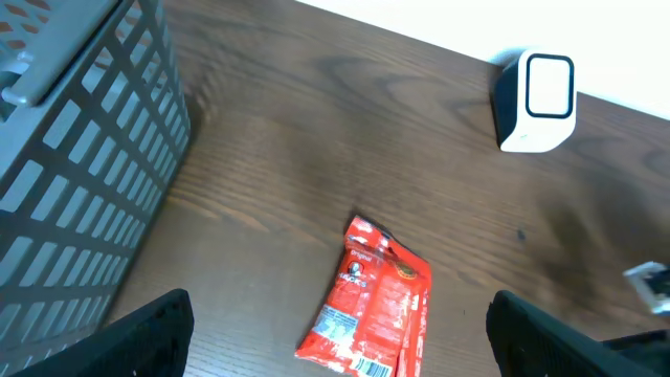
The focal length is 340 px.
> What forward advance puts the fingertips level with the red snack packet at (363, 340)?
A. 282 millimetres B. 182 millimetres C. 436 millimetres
B.
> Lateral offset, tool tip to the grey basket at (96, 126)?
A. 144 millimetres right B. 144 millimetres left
B.
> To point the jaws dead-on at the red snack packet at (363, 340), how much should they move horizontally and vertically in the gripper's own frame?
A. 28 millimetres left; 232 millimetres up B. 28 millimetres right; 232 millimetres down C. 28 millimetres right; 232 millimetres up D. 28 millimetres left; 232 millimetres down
B.
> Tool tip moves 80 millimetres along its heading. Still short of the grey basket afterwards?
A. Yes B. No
A.
